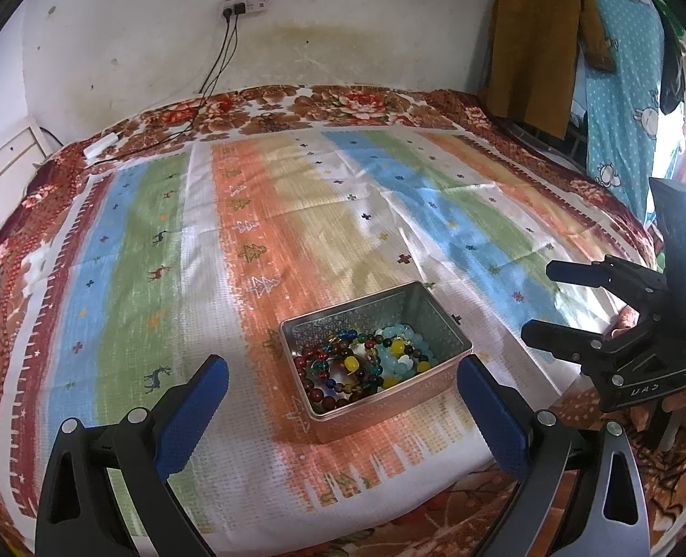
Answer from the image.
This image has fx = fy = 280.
What's the range from the camera to the open metal tin located at [448, 328]? Tell me briefly.
Answer: Looks like 236 mm.
What's the range from the camera to the floral bedspread located at [347, 102]? Tell me briefly.
Answer: Looks like 906 mm.
What's the range from the camera to the striped cloth located at [290, 216]? Tell me briefly.
Answer: Looks like 444 mm.
